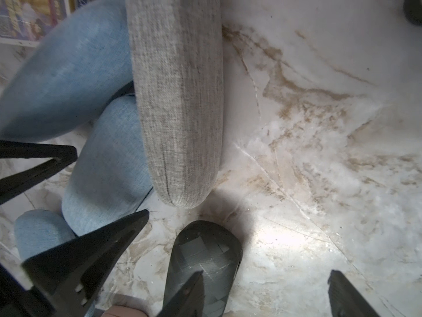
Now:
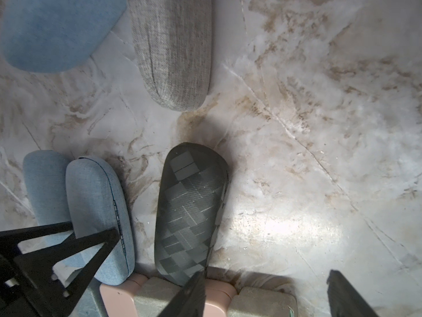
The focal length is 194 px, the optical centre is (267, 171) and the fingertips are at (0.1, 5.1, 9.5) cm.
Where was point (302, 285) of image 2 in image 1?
out of view
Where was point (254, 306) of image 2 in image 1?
out of view
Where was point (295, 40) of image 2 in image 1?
[312, 130]
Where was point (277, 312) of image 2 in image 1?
out of view
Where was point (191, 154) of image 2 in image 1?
[203, 239]
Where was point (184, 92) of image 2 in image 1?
[199, 194]
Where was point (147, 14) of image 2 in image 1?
[163, 135]
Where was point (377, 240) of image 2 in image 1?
out of view
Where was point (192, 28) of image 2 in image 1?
[208, 132]
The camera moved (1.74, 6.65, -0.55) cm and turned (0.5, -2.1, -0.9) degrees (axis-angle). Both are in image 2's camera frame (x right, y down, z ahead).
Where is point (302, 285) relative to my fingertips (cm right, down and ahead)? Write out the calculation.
Same point in image 1: out of view, so can't triangulate
Depth ≈ 20.8 cm
Right of the camera ≈ 3.8 cm
Down from the camera ≈ 11.3 cm
From the fingertips = (right, down, depth) - fingertips = (3.8, 11.3, 20.8) - (0.1, 5.1, 9.5) = (3.7, 6.2, 11.3) cm
Is that point where the fingertips would close? no
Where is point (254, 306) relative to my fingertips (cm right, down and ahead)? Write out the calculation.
Same point in image 1: out of view, so can't triangulate
Depth ≈ 20.3 cm
Right of the camera ≈ -1.4 cm
Down from the camera ≈ 13.1 cm
From the fingertips = (right, down, depth) - fingertips = (-1.4, 13.1, 20.3) - (0.1, 5.1, 9.5) = (-1.5, 8.0, 10.8) cm
Is that point where the fingertips would close? no
